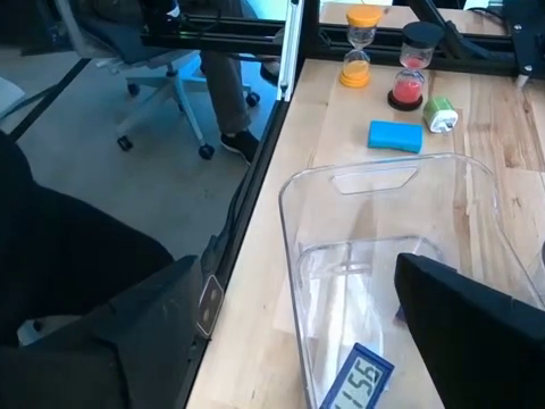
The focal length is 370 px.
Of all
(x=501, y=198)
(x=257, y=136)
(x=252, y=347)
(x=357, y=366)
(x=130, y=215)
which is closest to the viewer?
(x=357, y=366)

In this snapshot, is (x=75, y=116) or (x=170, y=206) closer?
(x=170, y=206)

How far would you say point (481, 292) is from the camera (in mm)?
79

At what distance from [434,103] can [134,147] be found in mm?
1517

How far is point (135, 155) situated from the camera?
5.511 feet

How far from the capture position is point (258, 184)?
43.7 centimetres

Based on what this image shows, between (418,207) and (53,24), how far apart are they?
8.685ft

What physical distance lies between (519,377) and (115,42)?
149.7 cm

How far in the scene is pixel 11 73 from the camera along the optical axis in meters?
2.170

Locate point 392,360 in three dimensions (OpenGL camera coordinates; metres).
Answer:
(0.101, -0.132, -0.309)

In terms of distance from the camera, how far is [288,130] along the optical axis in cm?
48.9

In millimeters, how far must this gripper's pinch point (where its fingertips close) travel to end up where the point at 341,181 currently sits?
216

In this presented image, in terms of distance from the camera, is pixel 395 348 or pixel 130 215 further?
pixel 130 215

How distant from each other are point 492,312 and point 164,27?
0.668 m

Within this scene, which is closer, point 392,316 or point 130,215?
point 392,316

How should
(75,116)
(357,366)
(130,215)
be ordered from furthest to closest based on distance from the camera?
(75,116)
(130,215)
(357,366)

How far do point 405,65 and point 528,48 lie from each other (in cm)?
21.5

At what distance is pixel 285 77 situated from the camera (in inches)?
20.55

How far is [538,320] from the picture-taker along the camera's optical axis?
6.6 centimetres

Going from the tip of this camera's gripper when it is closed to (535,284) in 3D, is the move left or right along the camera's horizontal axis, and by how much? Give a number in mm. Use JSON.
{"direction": "right", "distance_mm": 170}

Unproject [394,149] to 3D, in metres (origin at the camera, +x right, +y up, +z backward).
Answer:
(0.150, 0.068, -0.453)

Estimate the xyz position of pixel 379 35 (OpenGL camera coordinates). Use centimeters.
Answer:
(16.8, 26.5, -57.8)

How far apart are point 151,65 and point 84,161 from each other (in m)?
0.567

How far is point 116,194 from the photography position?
1547 mm

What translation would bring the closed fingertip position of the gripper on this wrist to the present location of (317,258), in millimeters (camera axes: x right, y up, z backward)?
(35, -36, -263)

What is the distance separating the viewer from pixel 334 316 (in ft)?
1.101

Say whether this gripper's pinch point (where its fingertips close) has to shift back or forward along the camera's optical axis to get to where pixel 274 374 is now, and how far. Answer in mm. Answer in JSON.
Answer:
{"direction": "forward", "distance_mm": 199}
